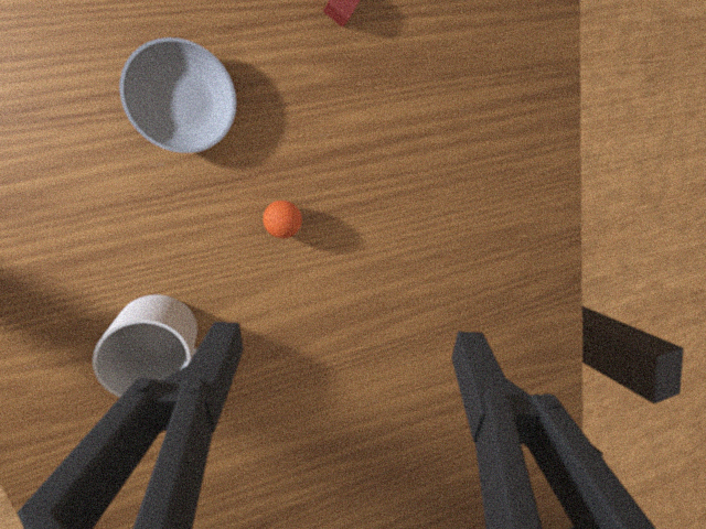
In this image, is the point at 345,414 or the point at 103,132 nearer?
the point at 103,132

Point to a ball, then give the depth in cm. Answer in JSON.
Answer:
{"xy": [282, 219], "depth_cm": 43.0}

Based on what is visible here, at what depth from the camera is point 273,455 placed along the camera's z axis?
0.546 m

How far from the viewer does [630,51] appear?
4.972ft

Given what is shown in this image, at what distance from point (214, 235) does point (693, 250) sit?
2.238m

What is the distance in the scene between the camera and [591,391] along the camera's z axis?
1.904m

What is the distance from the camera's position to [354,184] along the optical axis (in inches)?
19.14

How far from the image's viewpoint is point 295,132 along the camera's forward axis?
453 mm

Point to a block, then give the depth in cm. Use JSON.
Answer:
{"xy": [340, 10], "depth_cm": 41.1}

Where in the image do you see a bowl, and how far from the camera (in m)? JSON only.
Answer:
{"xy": [178, 95], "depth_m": 0.409}

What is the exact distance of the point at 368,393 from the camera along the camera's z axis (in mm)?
564

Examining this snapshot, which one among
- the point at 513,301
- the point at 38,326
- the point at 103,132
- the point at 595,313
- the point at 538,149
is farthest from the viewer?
the point at 595,313

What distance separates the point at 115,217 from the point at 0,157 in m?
0.109

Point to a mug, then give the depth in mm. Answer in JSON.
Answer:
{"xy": [146, 343], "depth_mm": 460}

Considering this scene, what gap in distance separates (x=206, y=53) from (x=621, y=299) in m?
2.000

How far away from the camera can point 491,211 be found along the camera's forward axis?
0.547m

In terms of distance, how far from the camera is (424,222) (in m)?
0.523

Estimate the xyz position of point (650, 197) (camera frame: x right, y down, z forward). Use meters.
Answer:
(1.273, -0.286, 1.715)

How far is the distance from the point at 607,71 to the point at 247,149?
1628mm

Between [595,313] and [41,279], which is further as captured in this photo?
[595,313]

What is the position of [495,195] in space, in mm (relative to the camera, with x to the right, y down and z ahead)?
(194, -93, 543)
